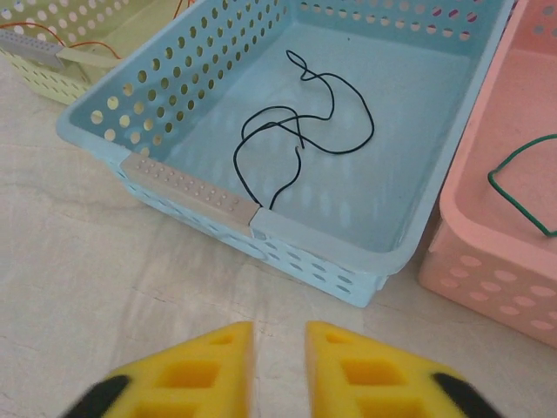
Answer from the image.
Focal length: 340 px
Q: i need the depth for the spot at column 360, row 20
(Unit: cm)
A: around 34.3 centimeters
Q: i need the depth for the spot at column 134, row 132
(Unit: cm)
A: around 24.7 centimeters
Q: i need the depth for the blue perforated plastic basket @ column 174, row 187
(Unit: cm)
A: around 16.1 centimeters
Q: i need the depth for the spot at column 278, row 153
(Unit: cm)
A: around 27.6 centimeters
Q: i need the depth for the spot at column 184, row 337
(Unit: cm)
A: around 20.5 centimeters
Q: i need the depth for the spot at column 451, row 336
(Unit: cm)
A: around 18.9 centimeters
